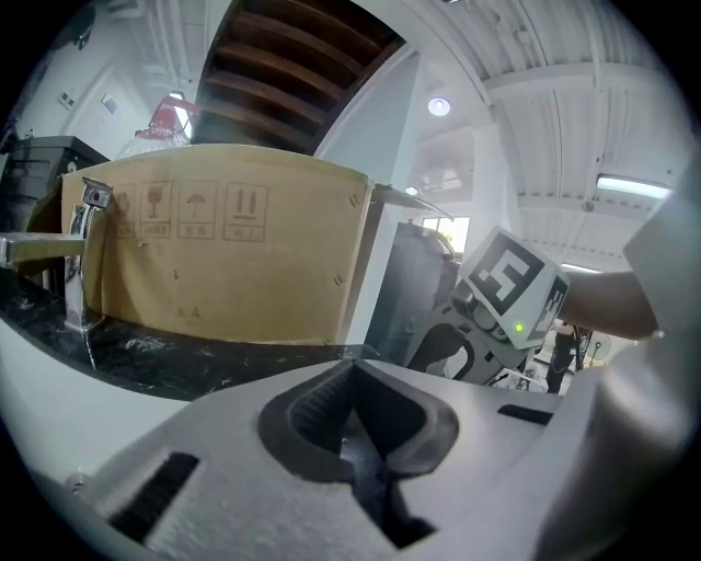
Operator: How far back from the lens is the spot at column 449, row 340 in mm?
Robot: 182 mm
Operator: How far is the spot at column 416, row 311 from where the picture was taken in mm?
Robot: 887 mm
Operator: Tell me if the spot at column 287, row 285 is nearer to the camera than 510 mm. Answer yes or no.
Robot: yes
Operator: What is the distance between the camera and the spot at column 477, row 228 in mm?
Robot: 1001 mm
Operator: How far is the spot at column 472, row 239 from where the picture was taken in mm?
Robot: 1021 mm
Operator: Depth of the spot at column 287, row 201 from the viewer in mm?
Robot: 186 mm
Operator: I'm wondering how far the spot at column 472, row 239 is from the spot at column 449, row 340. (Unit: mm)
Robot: 1187 mm
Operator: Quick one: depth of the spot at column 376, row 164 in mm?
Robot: 674 mm
